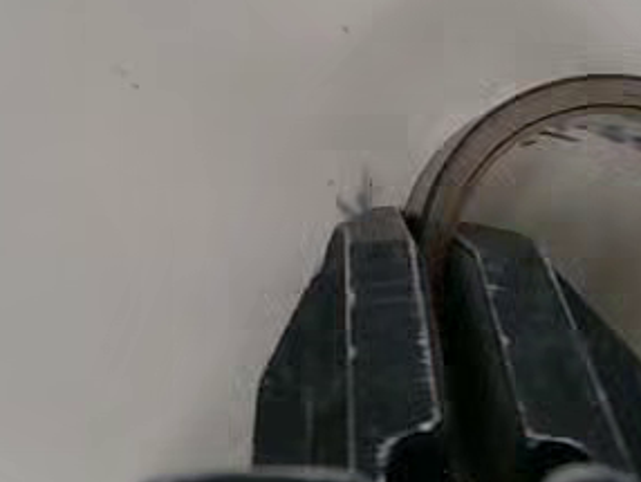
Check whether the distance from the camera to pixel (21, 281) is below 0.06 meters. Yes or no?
no
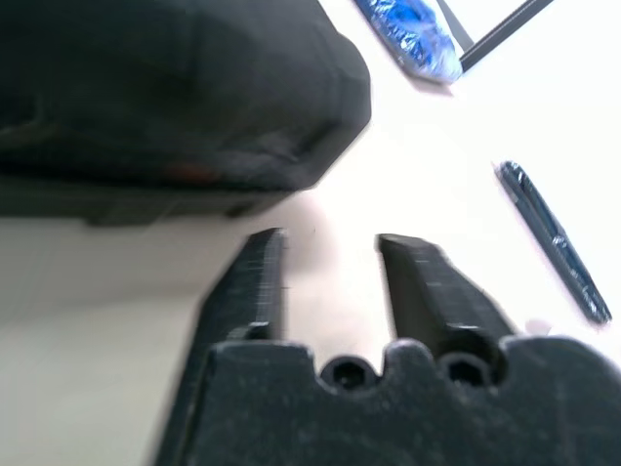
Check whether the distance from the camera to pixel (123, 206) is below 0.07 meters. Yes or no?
no
